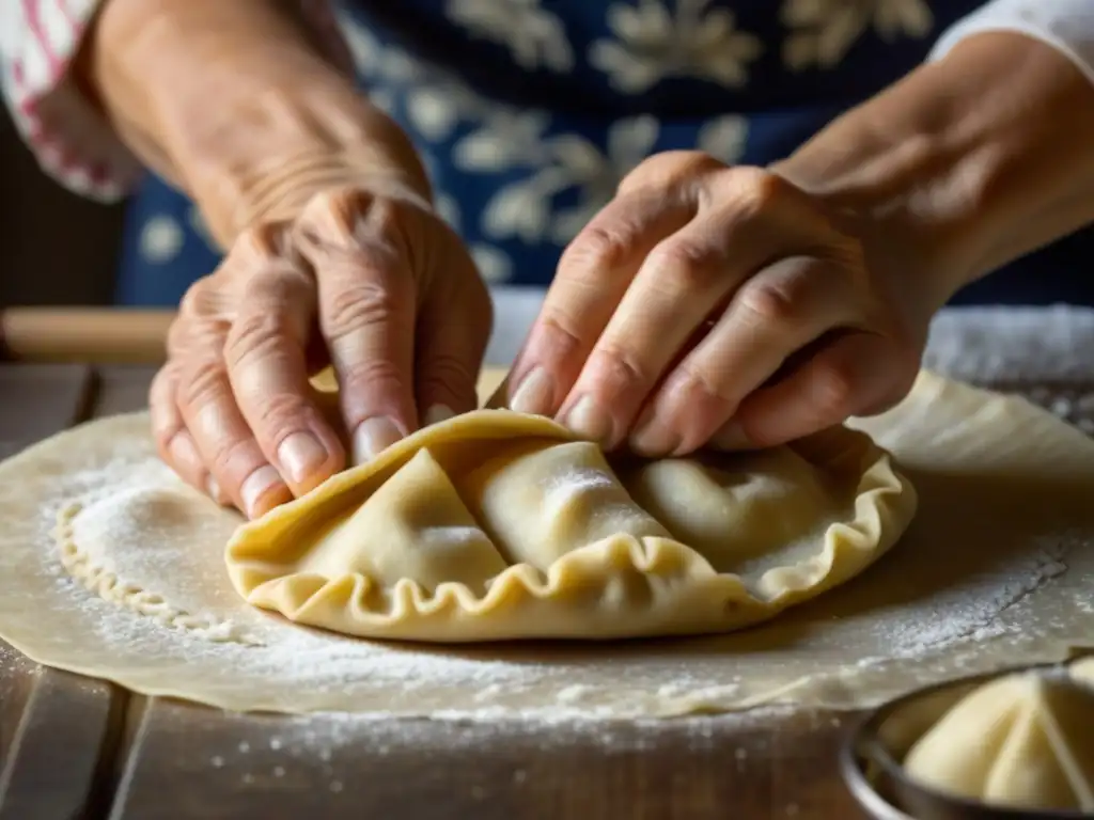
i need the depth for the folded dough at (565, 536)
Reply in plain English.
The folded dough at (565, 536) sits 53.5 cm from the camera.
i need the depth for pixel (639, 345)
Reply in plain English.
Pixel (639, 345) sits 55.2 cm from the camera.
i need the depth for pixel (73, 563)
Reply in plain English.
Pixel (73, 563) sits 57.0 cm from the camera.
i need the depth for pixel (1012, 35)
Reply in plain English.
Pixel (1012, 35) sits 67.9 cm from the camera.
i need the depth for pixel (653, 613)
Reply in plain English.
Pixel (653, 613) sits 51.6 cm from the camera.
